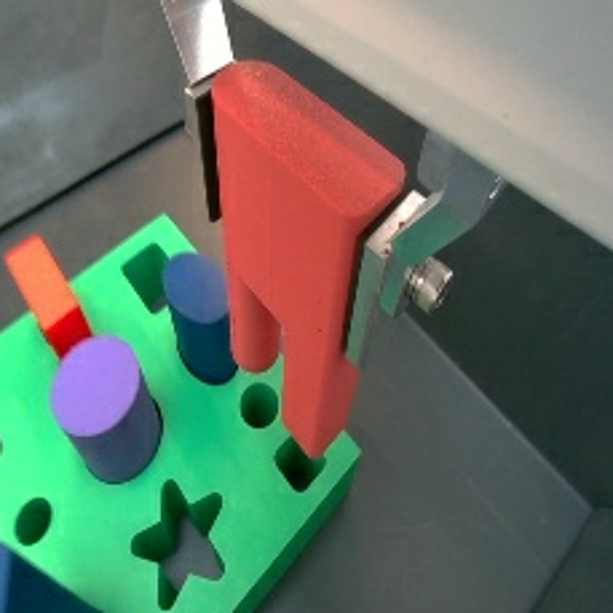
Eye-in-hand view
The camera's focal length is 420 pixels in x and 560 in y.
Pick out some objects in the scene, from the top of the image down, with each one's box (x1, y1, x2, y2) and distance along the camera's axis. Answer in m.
- blue cylinder: [163, 254, 236, 385], 0.264 m
- purple cylinder: [51, 337, 161, 482], 0.231 m

